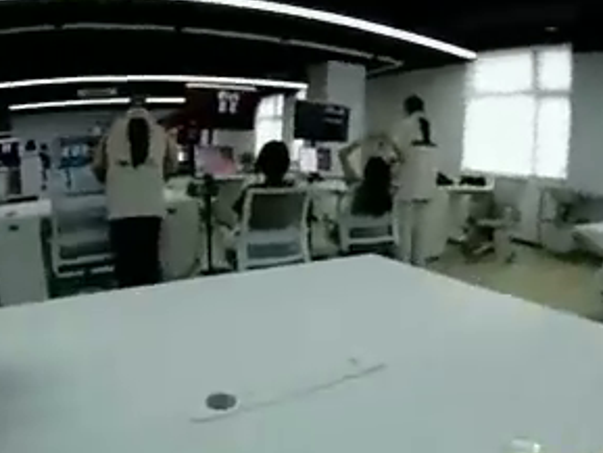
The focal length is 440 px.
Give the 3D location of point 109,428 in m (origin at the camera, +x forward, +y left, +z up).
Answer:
(0.460, 0.247, -0.229)

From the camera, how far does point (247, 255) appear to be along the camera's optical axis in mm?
2674

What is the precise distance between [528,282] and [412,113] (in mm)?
1785

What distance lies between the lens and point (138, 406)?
515mm

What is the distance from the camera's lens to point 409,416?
0.48 meters

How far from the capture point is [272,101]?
6.97m

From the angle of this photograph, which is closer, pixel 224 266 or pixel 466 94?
pixel 224 266

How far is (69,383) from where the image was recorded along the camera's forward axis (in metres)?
0.56

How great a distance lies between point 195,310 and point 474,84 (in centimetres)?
566.9

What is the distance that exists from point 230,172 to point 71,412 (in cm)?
307.5

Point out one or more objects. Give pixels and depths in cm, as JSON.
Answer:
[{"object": "white table", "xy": [119, 387], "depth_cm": 55.9}]

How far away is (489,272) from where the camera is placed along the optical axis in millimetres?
3807

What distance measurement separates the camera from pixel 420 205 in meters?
3.74

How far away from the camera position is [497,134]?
517.8 centimetres

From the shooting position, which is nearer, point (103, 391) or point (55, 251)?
point (103, 391)

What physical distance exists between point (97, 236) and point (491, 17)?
4310mm

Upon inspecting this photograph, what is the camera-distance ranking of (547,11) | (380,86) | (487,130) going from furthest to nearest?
(380,86) → (487,130) → (547,11)

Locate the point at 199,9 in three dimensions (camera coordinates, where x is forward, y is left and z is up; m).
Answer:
(4.631, 1.319, 2.479)
